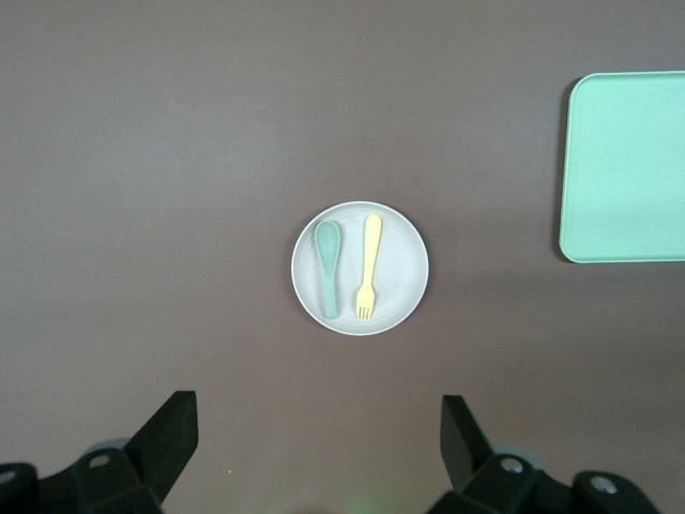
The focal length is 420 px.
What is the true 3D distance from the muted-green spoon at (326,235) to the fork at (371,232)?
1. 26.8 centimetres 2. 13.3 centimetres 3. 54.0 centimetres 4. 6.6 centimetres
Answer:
4. 6.6 centimetres
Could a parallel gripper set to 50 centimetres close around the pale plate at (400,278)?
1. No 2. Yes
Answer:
2. Yes
